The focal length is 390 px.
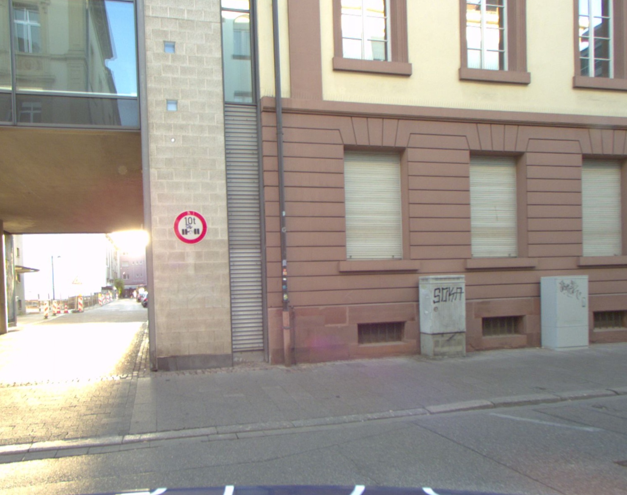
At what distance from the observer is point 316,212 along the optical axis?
7235 mm

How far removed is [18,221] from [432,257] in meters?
13.6

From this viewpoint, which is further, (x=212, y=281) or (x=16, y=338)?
(x=16, y=338)

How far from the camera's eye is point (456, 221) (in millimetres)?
8373

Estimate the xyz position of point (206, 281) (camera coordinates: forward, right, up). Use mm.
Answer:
(6421, -1884, -573)

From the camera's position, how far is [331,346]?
7.07 metres

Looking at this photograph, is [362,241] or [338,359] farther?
[362,241]

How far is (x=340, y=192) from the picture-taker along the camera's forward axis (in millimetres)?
7455

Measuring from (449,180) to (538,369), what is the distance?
3773mm

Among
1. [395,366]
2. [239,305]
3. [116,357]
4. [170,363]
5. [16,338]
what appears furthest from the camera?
[16,338]

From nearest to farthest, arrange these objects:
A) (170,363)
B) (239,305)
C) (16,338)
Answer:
(170,363), (239,305), (16,338)

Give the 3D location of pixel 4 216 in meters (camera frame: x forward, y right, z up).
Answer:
(11.30, -10.43, 1.15)

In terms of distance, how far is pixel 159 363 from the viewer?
5.92 meters

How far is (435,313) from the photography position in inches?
297

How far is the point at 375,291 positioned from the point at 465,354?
2.00 m

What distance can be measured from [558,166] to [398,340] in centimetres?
496

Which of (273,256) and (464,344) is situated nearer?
(273,256)

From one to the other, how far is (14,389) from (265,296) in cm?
446

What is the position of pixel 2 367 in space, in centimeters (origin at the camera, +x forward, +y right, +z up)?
(674, -657, -250)

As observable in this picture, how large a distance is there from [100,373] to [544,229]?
367 inches

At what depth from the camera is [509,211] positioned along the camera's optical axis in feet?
30.1

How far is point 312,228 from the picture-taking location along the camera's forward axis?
23.6 ft

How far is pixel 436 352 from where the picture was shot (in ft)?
24.7
